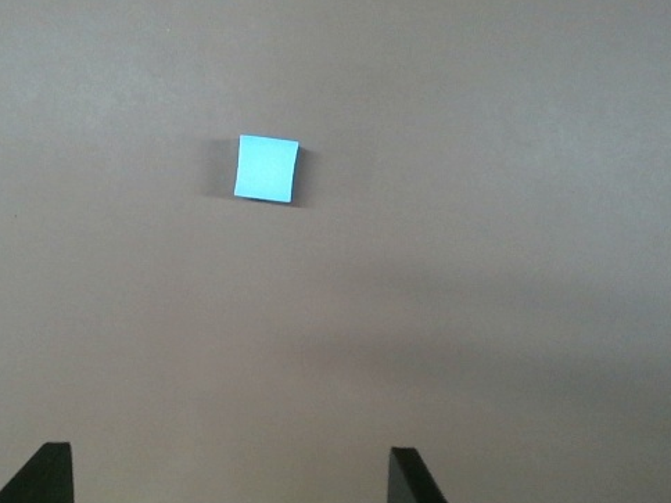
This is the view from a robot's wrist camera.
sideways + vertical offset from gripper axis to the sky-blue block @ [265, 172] 1.0 cm right / 13.3 cm up.
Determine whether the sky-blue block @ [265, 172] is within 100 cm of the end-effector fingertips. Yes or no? Yes.
